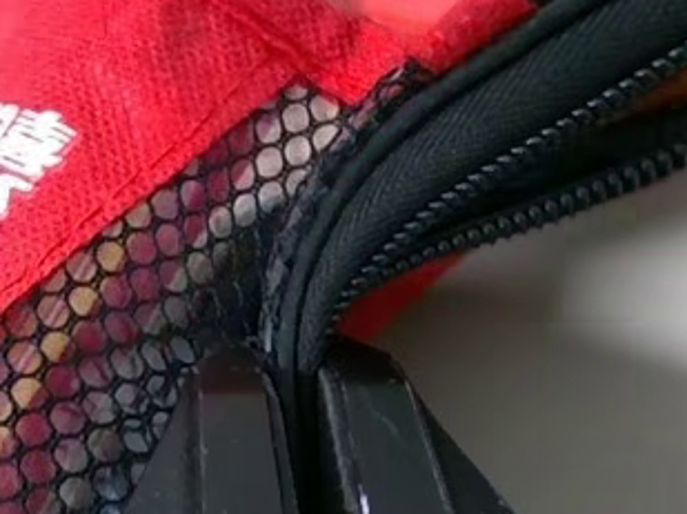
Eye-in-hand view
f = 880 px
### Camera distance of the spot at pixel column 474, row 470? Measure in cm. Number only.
7.4

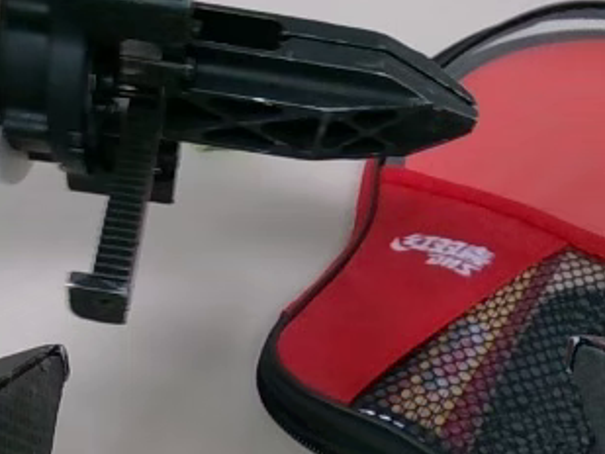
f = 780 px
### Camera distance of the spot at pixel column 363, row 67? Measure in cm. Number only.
19.4

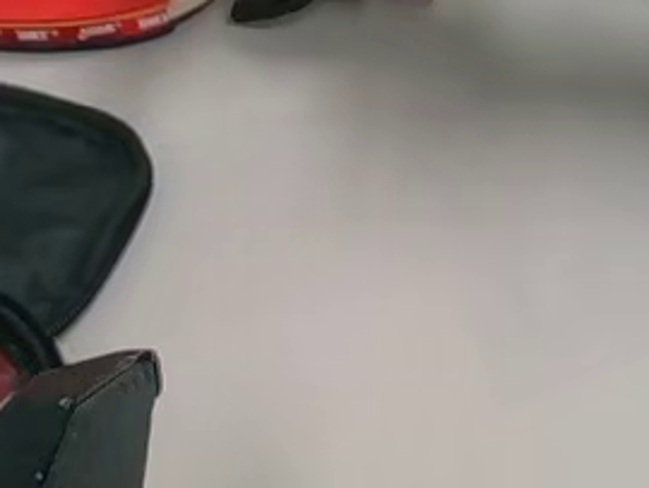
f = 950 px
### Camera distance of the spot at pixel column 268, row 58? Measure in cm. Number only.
38.4

